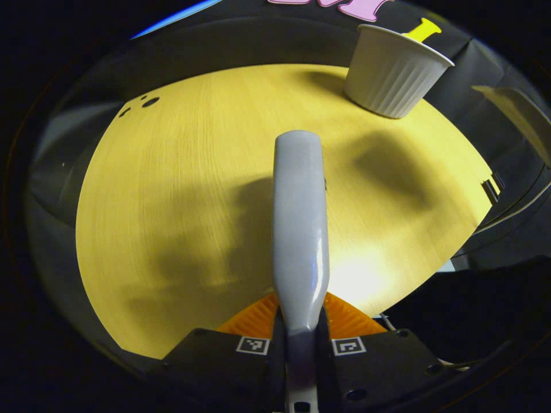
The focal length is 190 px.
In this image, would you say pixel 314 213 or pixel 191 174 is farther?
pixel 191 174

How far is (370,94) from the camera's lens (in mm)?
255

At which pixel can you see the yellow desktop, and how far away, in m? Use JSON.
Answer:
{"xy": [166, 201], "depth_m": 0.196}

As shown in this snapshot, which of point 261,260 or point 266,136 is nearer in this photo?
point 261,260

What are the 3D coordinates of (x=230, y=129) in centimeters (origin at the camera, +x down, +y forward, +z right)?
(-12.8, 24.7, -7.0)

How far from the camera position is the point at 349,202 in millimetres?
203

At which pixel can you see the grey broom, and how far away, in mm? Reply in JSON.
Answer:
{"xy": [301, 217], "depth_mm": 107}

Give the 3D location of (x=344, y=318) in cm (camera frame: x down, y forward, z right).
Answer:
(7.9, 8.8, 4.0)

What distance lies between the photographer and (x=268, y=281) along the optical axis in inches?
6.59

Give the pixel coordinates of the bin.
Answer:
(394, 75)

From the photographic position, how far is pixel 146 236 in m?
0.178

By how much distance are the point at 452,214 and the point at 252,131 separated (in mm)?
354

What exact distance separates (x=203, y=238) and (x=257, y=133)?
0.174 m

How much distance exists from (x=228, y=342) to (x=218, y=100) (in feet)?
1.287

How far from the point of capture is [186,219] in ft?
0.615

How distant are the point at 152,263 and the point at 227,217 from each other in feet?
0.368

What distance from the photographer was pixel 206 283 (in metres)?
0.164

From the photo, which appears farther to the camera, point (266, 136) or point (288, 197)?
point (266, 136)

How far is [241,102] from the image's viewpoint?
0.283 m

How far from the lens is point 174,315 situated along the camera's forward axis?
0.145m
